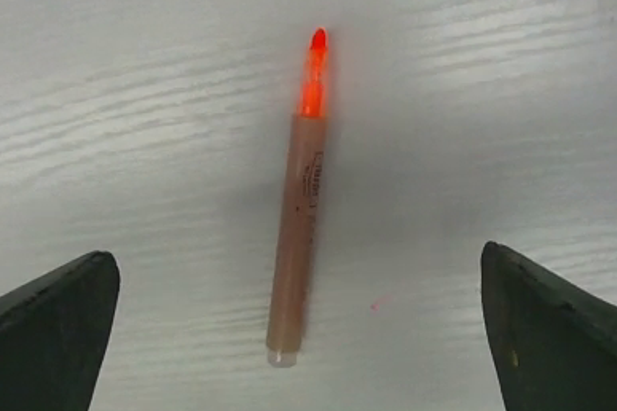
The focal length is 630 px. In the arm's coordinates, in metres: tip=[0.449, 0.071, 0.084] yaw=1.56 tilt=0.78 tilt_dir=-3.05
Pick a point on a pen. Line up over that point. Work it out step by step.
Pen: at (295, 241)
Spot straight below the gripper: (317, 228)
Error right in the picture ≈ -0.006 m
Error up in the picture ≈ -0.004 m
Picture right, in the arm's axes = (cos(yaw), sin(yaw)) = (cos(1.56), sin(1.56)) = (0.011, 1.000)
Picture up, in the arm's axes = (-sin(yaw), cos(yaw)) = (-1.000, 0.011)
Move = error right · picture right + error up · picture up = -0.006 · (0.011, 1.000) + (-0.004) · (-1.000, 0.011) = (0.004, -0.006) m
Goal = tip + move = (0.449, 0.071) + (0.004, -0.006) = (0.453, 0.065) m
Length of the move = √(0.004² + (-0.006)²) = 0.007 m
Lined up before moving (within 0.02 m)? 0.007 < 0.02, so yes
